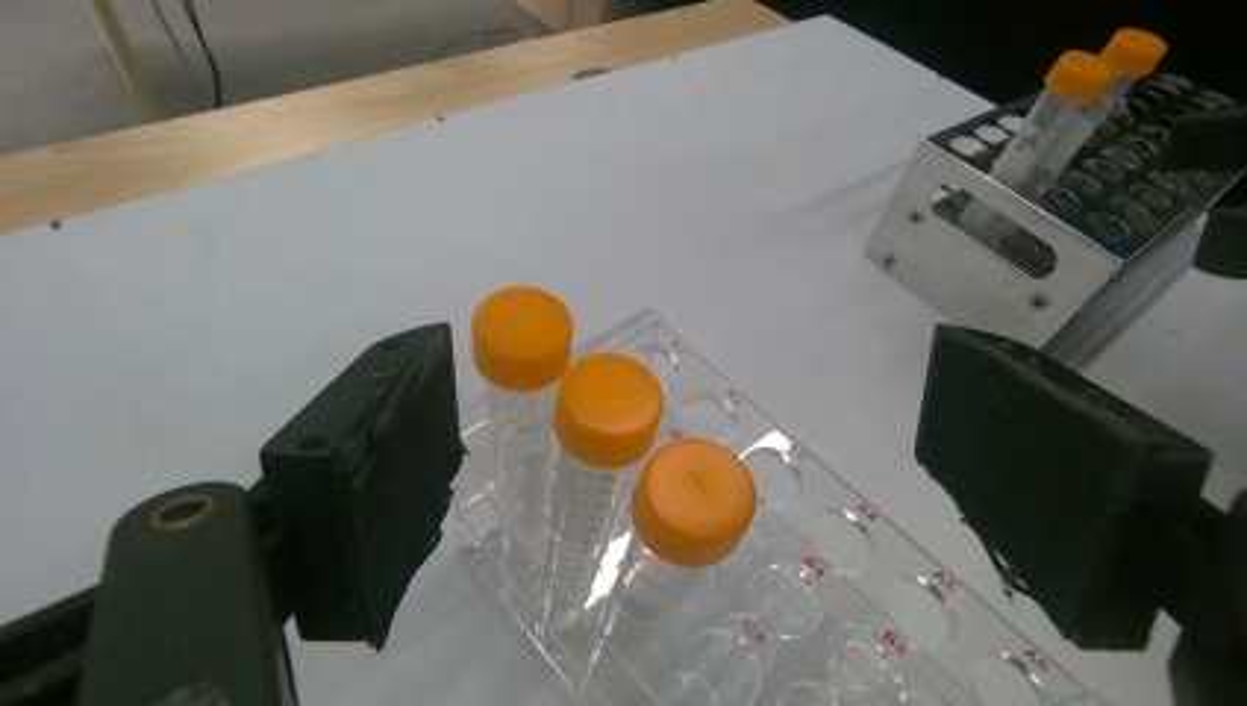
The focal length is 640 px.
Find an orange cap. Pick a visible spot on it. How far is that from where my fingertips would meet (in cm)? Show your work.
Where the fingertips would meet: pixel (680, 364), depth ≈ 11.2 cm
Orange cap: pixel (695, 501), depth ≈ 11.0 cm
Ahead = object depth - fingertip depth = 11.0 - 11.2 = -0.2 cm
Right of the fingertips ≈ 0.3 cm
Down from the fingertips ≈ 2.4 cm
Total distance = √(ahead² + right² + down²) = √((-0.2)² + 0.3² + 2.4²) = 2.4 cm
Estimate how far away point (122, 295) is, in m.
0.27
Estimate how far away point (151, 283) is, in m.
0.28
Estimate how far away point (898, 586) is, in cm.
16.1
